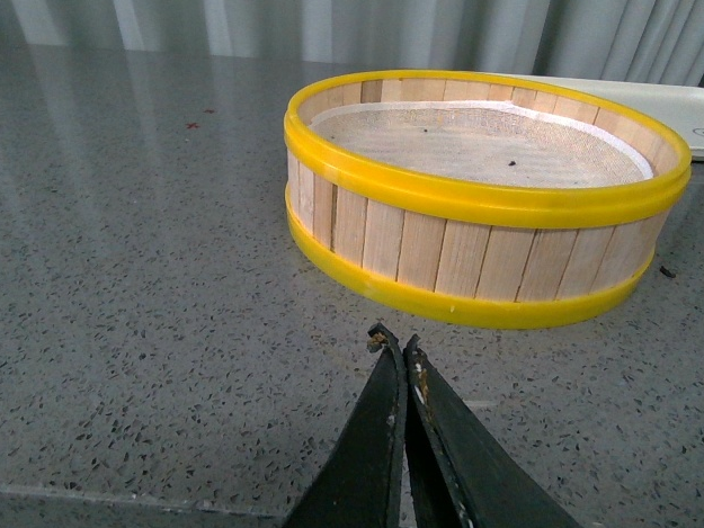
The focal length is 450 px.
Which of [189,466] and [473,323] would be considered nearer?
[189,466]

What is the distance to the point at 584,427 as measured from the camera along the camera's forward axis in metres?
0.161

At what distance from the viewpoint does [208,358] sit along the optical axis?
0.181 meters

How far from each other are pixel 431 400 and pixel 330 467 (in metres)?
0.023

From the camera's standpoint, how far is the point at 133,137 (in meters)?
0.387

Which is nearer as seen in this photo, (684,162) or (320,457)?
(320,457)

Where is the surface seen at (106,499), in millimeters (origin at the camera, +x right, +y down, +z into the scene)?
(-74, 71, 133)

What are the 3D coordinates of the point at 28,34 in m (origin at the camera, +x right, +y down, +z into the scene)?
(-0.519, -0.369, 0.720)

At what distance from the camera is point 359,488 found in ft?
0.200

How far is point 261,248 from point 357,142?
0.365 feet

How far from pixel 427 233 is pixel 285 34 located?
0.639 metres

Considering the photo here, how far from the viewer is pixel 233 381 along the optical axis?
0.562ft

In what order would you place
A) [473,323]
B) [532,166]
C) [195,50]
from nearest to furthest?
[473,323], [532,166], [195,50]

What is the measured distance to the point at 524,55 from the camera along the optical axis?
27.00 inches

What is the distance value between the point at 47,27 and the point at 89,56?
11.7 cm

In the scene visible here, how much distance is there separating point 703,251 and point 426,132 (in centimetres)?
19.6

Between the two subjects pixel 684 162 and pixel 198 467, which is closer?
pixel 198 467

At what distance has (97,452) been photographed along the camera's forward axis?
0.474ft

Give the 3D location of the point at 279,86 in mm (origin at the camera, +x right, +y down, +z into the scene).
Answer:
(-92, -228, 577)

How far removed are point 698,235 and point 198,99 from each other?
47.8 centimetres

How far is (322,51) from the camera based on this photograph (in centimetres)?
69.5

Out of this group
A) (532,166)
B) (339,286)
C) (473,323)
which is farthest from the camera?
(532,166)

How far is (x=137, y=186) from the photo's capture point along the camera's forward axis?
31.0 cm
